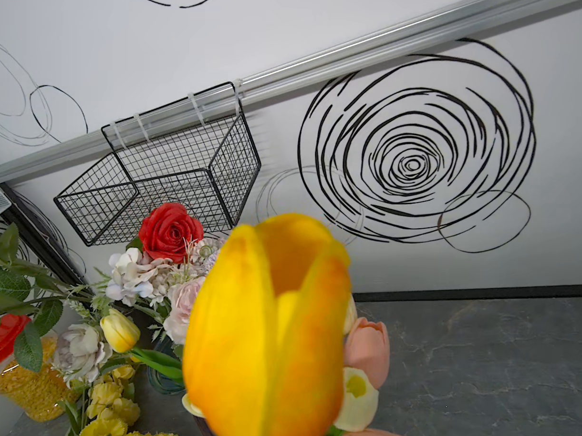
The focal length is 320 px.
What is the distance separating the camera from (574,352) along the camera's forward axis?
0.482 meters

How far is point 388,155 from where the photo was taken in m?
0.517

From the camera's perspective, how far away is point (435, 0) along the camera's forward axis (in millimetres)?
396

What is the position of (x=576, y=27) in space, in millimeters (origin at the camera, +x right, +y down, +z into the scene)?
(308, -193, 397)

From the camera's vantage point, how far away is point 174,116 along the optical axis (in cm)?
49.2

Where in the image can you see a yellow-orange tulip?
(269, 339)

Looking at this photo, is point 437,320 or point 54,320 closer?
point 54,320

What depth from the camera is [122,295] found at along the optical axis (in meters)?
0.341

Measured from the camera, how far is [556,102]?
441mm

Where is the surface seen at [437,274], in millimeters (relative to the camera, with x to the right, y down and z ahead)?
(266, 99, 620)

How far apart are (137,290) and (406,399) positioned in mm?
409

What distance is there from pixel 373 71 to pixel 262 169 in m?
0.226

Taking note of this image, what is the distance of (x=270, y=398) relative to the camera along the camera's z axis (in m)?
0.067

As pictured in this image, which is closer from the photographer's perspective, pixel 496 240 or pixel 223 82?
pixel 223 82

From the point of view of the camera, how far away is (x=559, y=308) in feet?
1.762

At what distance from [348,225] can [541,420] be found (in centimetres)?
35.4

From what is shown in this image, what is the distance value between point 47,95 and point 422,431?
2.621ft

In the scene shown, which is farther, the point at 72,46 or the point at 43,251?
the point at 43,251
